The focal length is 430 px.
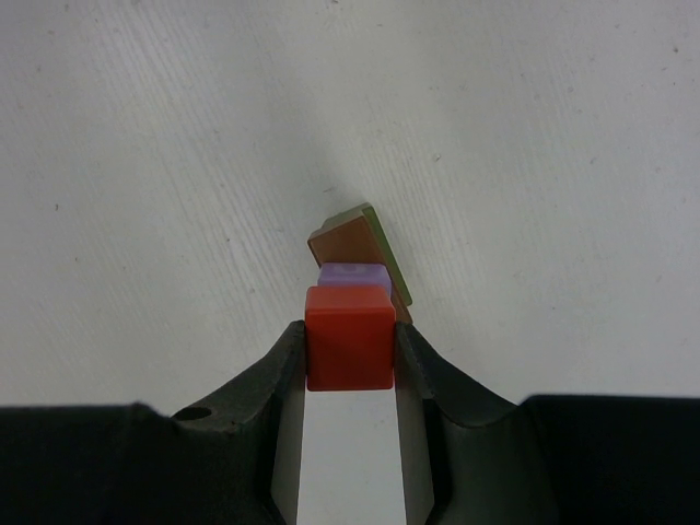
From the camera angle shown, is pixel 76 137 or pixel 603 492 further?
pixel 76 137

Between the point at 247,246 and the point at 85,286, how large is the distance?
10.3 centimetres

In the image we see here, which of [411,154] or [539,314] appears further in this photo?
[539,314]

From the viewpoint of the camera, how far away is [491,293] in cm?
27.0

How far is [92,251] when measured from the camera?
256mm

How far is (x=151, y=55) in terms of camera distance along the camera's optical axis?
0.762 feet

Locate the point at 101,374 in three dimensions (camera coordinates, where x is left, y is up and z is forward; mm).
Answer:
(166, -68, 274)

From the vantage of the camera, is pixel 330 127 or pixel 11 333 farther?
pixel 11 333

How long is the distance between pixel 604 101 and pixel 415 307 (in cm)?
16.3

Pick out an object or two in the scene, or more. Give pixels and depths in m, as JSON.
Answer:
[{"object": "lilac-purple block", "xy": [352, 275], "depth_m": 0.177}, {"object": "orange-red block", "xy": [350, 337], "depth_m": 0.141}, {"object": "brown block", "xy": [348, 238], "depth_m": 0.199}]

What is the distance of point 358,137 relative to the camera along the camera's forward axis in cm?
24.6

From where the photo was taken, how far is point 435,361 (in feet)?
0.336

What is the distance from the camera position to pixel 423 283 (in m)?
0.267

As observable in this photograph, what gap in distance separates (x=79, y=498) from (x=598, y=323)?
0.989 feet

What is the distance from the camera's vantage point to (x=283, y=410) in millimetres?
77

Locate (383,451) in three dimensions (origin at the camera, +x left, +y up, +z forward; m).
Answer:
(-0.017, -0.124, 0.291)

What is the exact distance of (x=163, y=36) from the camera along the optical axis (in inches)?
9.06

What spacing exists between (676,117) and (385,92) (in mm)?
171
